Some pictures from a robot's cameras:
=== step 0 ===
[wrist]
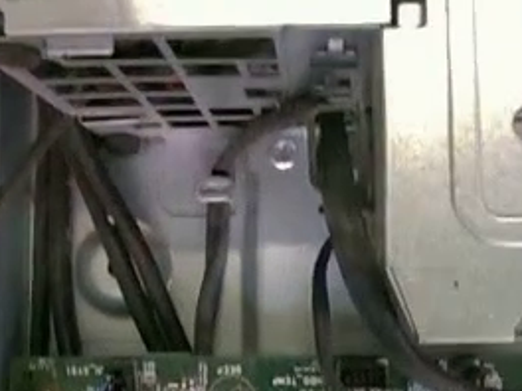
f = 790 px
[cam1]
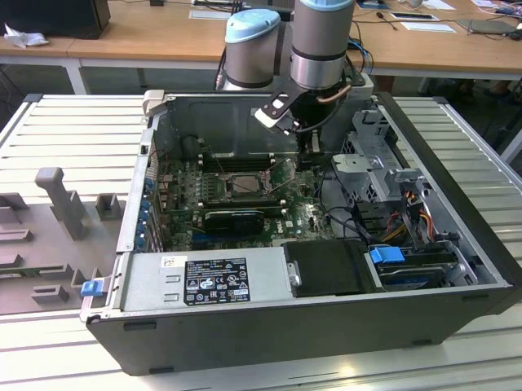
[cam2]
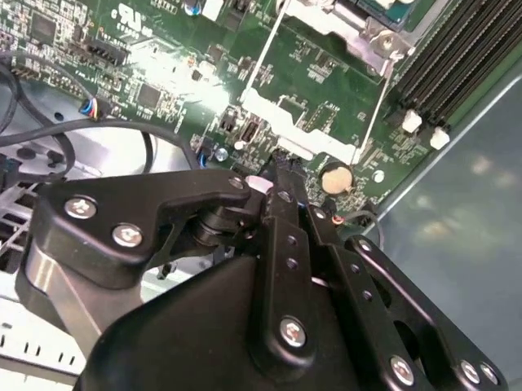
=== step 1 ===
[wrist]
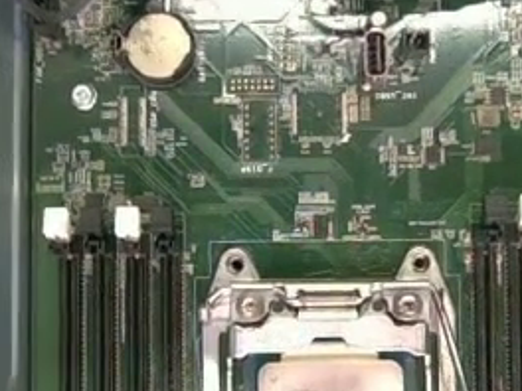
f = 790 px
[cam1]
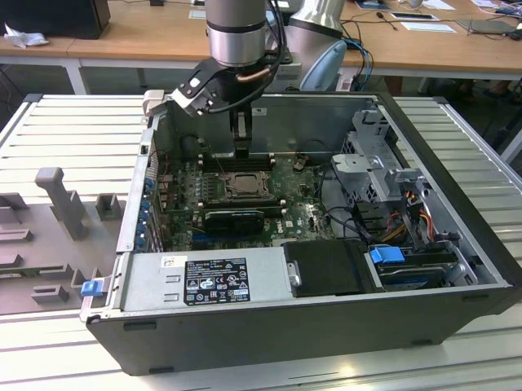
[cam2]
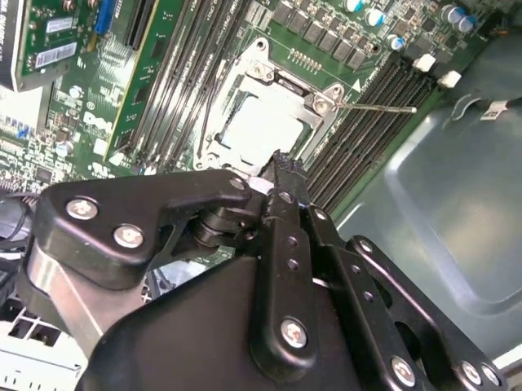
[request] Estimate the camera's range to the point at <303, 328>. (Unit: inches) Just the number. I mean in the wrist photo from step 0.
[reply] 8.7
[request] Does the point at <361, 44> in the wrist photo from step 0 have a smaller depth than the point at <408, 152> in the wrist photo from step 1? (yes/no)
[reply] Yes.
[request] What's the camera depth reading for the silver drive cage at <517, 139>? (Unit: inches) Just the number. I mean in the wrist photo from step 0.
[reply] 5.0
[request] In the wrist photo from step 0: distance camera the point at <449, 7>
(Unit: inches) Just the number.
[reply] 5.2
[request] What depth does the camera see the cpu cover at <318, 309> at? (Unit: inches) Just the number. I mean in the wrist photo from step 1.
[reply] 9.1
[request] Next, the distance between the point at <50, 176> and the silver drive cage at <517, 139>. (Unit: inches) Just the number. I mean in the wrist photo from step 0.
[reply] 5.7
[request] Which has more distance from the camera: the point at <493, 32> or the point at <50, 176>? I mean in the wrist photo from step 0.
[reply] point at <50, 176>
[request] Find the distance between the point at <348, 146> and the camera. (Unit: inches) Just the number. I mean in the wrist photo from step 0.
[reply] 5.9
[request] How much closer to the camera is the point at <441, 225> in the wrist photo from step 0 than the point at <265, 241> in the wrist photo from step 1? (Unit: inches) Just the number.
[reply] 4.4
